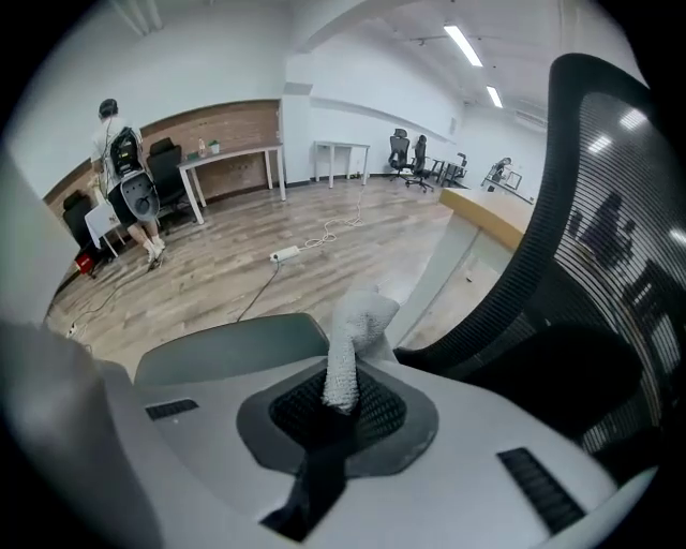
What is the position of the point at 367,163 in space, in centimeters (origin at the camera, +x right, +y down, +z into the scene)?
(40.1, -204.7, 257.3)

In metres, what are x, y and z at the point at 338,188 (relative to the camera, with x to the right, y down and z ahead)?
(-0.114, -1.491, 2.531)

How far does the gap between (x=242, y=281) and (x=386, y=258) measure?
42.69 inches

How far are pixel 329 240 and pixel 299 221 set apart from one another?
0.492 m

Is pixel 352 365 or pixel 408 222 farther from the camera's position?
pixel 408 222

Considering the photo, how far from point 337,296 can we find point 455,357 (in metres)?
0.844

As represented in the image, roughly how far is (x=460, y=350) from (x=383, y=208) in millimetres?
2162

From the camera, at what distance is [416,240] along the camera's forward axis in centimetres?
152.4

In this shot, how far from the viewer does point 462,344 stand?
0.480ft

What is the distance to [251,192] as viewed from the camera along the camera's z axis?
7.407 ft

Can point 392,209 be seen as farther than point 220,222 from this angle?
Yes

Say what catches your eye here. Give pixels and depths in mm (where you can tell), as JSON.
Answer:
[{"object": "pale grey cloth", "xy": [358, 322], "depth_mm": 112}, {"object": "person", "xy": [119, 141]}]

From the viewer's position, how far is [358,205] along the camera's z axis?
6.671 ft

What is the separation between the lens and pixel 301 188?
7.951 ft

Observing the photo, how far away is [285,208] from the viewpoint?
1.838 m

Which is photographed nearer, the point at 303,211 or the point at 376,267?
the point at 376,267

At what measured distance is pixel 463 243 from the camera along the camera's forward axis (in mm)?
218

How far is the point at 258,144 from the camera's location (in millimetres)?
1699
